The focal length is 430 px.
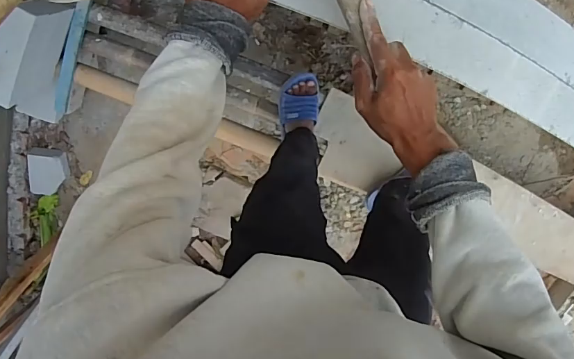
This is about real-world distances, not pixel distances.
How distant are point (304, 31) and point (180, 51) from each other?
1148mm

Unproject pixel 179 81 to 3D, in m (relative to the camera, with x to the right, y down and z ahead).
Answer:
(-0.105, -0.096, 0.402)

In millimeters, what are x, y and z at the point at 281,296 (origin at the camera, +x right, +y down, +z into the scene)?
(-6, 98, 351)

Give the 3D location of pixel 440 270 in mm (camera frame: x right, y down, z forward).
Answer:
(153, 90, 400)

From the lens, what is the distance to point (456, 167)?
40.1cm

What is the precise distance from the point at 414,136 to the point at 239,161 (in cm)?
138.3

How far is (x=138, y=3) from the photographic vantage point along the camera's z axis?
4.787 feet

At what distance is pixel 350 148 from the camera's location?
130.4 centimetres

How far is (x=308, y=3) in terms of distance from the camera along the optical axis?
0.468 meters

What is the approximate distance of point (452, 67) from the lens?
0.501m

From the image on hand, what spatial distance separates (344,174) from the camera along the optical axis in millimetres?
1339

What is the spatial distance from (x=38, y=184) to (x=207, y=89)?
1.688 meters

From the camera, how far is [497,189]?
1409mm

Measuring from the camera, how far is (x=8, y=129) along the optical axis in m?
1.596

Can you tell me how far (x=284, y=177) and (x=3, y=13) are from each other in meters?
0.508

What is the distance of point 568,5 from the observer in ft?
3.974
